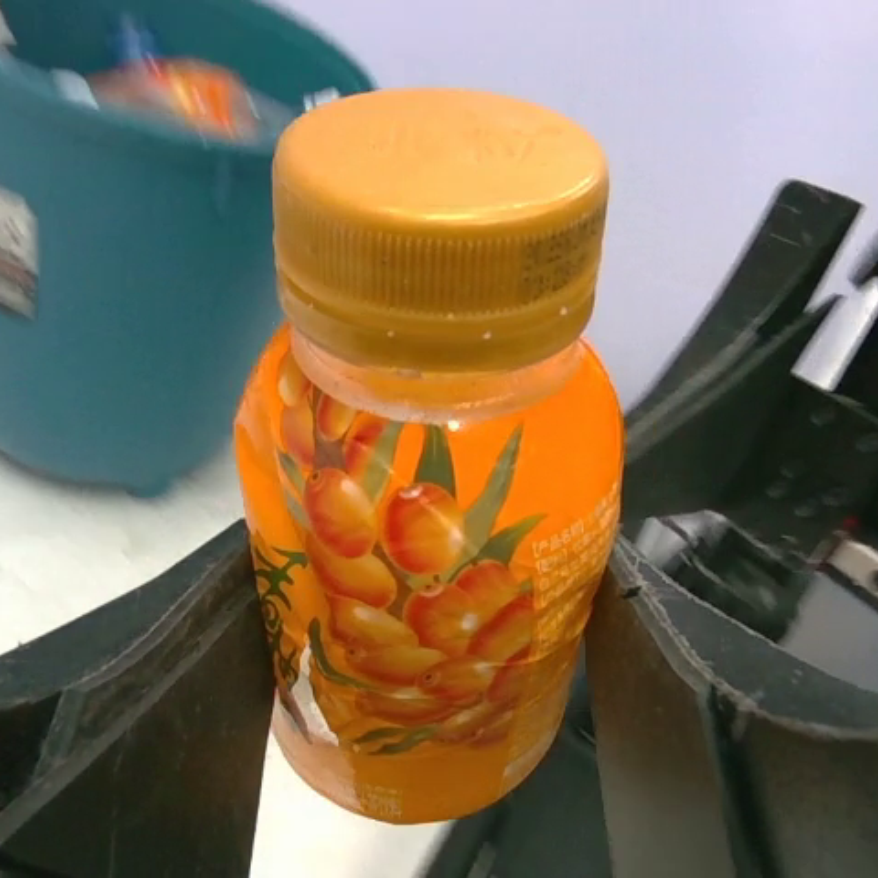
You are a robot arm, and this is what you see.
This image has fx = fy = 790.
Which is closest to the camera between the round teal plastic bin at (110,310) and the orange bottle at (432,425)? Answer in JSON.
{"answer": "orange bottle"}

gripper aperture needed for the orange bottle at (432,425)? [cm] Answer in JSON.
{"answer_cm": 5.1}

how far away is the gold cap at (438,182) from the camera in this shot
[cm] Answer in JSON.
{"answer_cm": 8.1}

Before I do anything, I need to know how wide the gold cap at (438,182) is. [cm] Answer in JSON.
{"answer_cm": 3.5}

